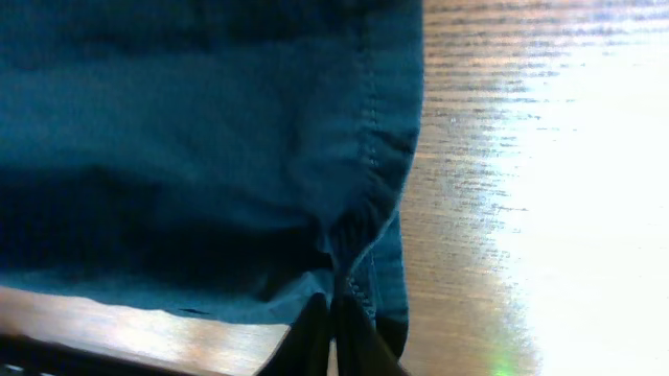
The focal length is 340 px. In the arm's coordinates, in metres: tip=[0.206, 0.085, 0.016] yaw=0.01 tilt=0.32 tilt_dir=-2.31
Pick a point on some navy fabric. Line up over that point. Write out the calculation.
Navy fabric: at (210, 118)
Where the gripper would land: (343, 261)
Offset right in the picture ≈ -0.041 m
Offset up in the picture ≈ 0.043 m
Picture right, in the arm's axes = (cos(yaw), sin(yaw)) = (cos(0.01), sin(0.01)) = (1.000, 0.010)
Picture up, in the arm's axes = (-sin(yaw), cos(yaw)) = (-0.010, 1.000)
Move = offset right × picture right + offset up × picture up = -0.041 × (1.000, 0.010) + 0.043 × (-0.010, 1.000) = (-0.041, 0.043) m
Target = tip + move = (0.206, 0.085) + (-0.041, 0.043) = (0.165, 0.128) m
Length of the move = √((-0.041)² + 0.043²) = 0.059 m
Lined up already (within 0.02 m)? 0.059 ≥ 0.02, so no
